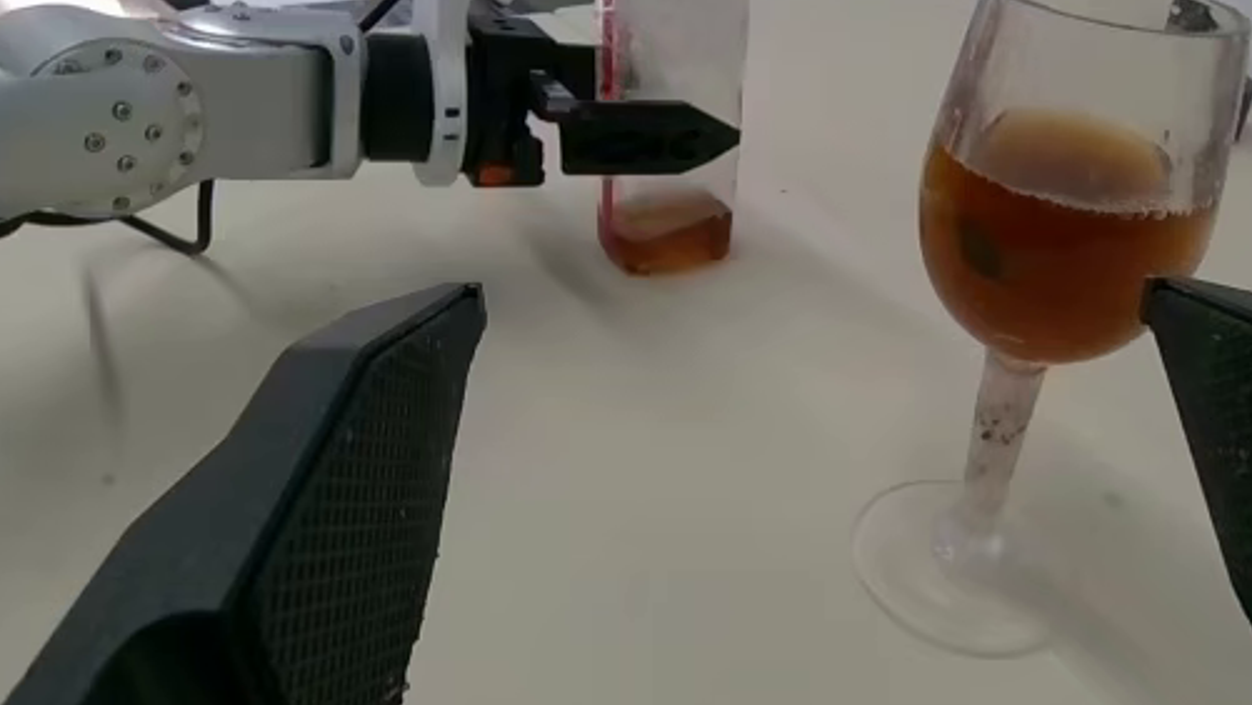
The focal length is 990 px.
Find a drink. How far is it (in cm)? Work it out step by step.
Location: (1043, 233)
Edge pixels: (962, 322), (1130, 133)
Apparent size = √((1130 - 962)² + (322 - 133)²) = 253 px
True size ≈ 6.3 cm
Depth = focal length × true size / apparent size = 990 × 6.3 / 253 = 24.7 cm
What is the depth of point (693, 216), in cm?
43.4
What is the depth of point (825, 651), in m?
0.278
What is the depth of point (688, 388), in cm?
38.1
